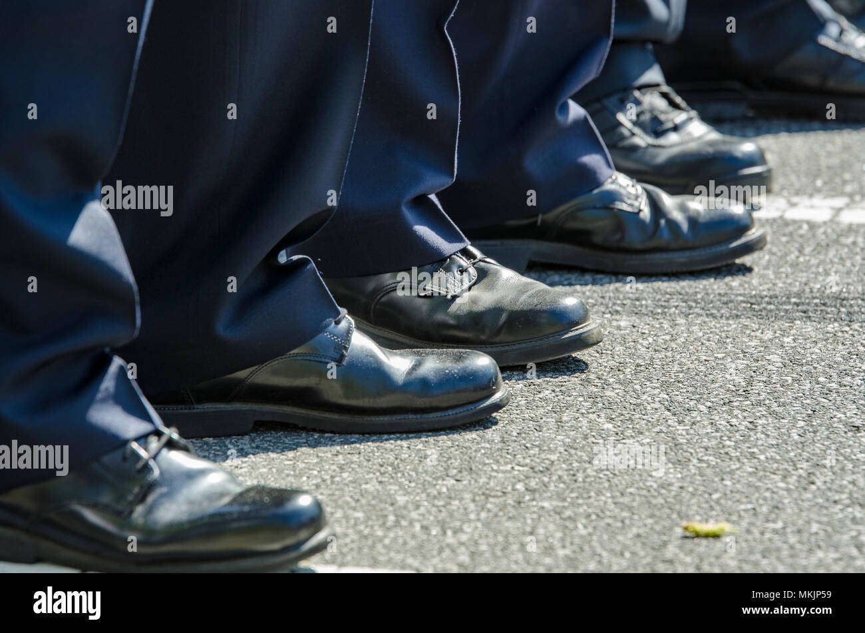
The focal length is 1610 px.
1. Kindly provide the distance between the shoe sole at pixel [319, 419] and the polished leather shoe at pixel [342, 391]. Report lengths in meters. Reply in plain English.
The shoe sole at pixel [319, 419] and the polished leather shoe at pixel [342, 391] sit about 0.034m from each other.
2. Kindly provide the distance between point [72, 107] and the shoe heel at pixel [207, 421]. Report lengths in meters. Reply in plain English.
Point [72, 107] and the shoe heel at pixel [207, 421] sit about 0.339m from each other.
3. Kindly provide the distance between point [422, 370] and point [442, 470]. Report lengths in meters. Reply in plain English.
Point [422, 370] and point [442, 470] sit about 0.118m from each other.
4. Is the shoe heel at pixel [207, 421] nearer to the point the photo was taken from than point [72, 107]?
No.
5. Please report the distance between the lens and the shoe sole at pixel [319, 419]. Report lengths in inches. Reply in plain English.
The shoe sole at pixel [319, 419] appears at a camera distance of 52.9in.
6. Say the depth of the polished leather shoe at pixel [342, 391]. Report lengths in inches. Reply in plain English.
Relative to the camera, the polished leather shoe at pixel [342, 391] sits at a depth of 52.4in.
